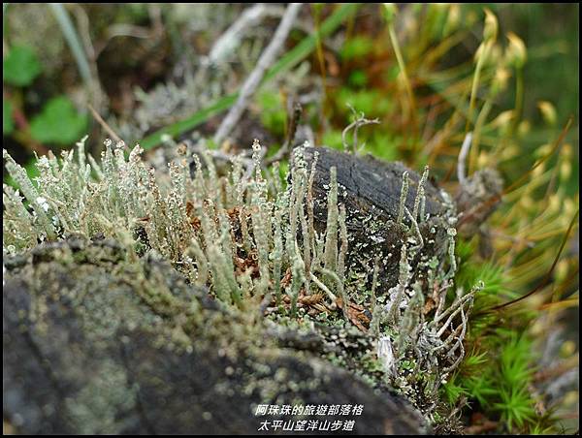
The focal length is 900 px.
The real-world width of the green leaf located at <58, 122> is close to 0.023 meters.
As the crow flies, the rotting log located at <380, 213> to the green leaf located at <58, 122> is 0.170 meters.
